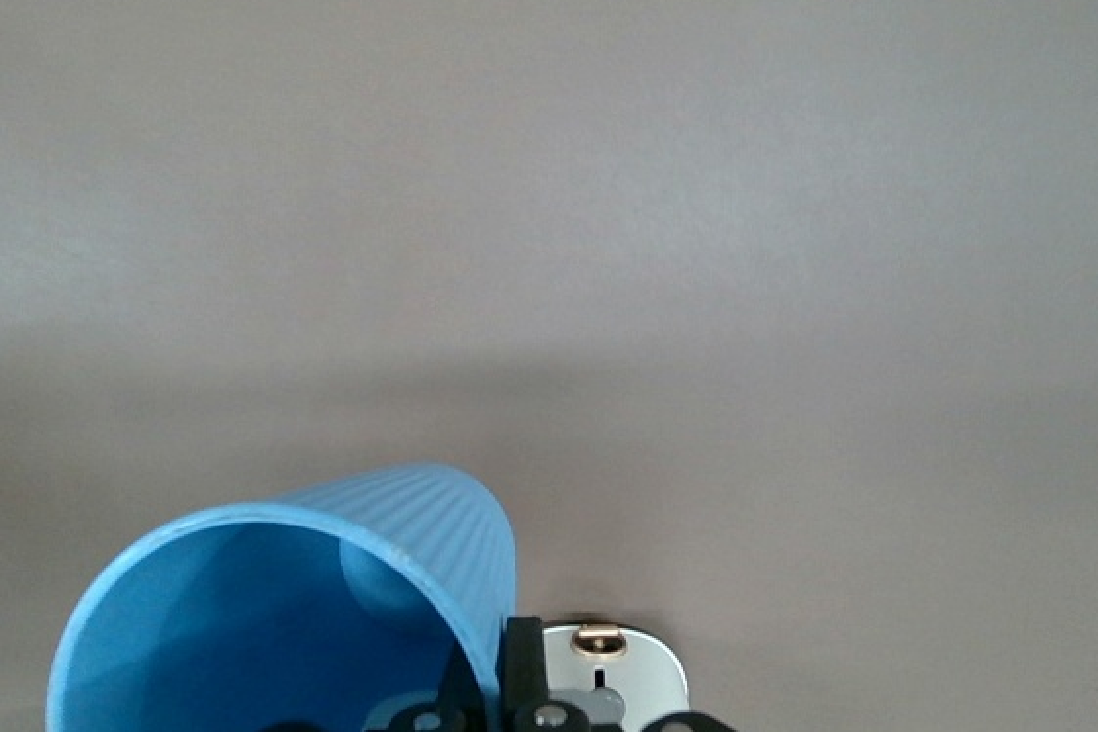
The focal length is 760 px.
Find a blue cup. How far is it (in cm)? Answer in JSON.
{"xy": [320, 603], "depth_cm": 21.6}
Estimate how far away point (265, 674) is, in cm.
18.9
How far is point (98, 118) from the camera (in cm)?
53.1
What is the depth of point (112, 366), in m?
0.560
